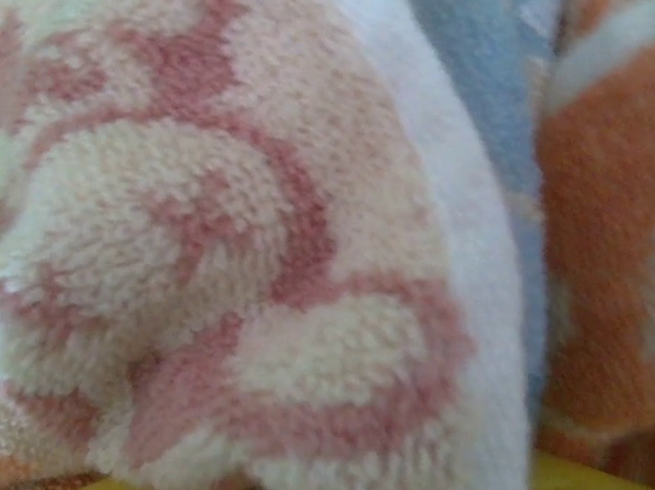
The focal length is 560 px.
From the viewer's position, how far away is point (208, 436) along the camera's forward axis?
0.188ft

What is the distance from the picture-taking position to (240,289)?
0.221 ft

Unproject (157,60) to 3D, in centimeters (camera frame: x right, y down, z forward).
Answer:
(-2.2, -2.4, 7.4)

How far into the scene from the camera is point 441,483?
0.05m

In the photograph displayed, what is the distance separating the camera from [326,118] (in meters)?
0.07

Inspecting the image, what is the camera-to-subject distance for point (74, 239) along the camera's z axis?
0.218 feet

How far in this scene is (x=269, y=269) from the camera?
0.219 feet

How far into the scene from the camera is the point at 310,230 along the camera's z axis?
6.6 centimetres

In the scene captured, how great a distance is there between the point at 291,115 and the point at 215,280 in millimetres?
22

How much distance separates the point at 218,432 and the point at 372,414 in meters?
0.02

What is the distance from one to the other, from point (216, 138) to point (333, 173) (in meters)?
0.01

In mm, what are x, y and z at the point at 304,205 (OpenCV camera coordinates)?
(-3, -5, 67)

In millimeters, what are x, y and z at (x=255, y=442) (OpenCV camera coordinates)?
(-7, 19, 54)

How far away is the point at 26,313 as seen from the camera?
67mm

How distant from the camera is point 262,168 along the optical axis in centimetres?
6.7
